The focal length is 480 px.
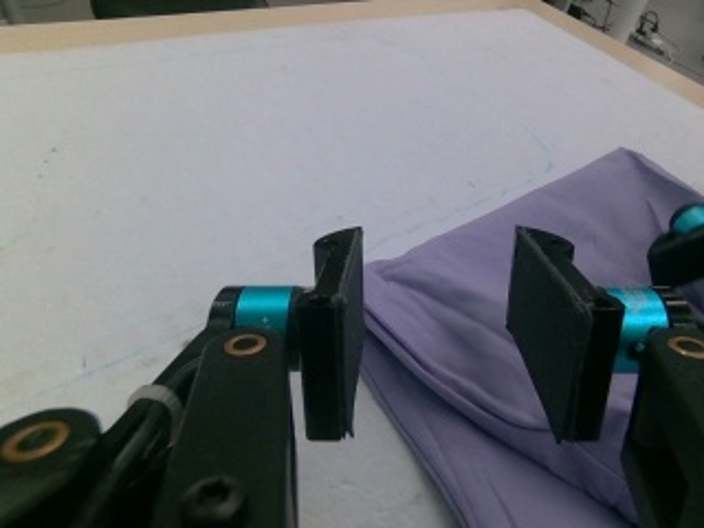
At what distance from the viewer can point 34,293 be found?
167 mm

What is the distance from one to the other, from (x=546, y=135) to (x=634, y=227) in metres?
0.10

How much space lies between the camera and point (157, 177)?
0.702ft

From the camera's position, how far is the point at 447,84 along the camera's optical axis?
0.32 meters

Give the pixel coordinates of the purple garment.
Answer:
(502, 331)

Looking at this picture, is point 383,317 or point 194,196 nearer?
point 383,317

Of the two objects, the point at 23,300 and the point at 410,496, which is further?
the point at 23,300

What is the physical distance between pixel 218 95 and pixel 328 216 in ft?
0.35

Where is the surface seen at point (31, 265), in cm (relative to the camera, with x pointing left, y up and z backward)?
(11.0, 0.0, -17.4)

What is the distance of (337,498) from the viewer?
0.435ft

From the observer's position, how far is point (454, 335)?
0.17 m

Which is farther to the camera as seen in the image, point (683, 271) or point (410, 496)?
point (683, 271)

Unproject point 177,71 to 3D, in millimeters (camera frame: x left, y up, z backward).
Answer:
(97, 108, -276)

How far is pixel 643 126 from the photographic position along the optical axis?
1.052 feet

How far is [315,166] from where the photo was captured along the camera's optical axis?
23.4cm

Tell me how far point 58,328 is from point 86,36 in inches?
8.36

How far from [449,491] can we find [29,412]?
119mm

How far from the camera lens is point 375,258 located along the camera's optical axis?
0.646 ft
